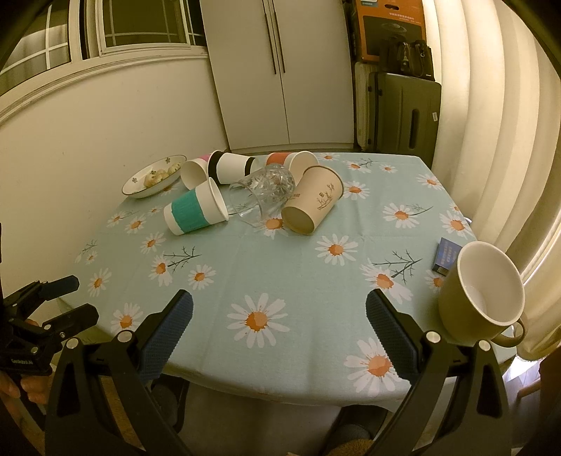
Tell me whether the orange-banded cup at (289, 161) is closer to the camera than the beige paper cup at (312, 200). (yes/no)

No

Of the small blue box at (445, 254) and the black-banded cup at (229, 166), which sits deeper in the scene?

The black-banded cup

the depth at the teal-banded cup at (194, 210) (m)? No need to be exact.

0.30 meters

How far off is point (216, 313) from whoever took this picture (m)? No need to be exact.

0.22 meters

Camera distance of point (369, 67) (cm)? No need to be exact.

91 centimeters

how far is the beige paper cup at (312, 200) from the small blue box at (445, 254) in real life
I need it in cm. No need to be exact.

20 centimeters

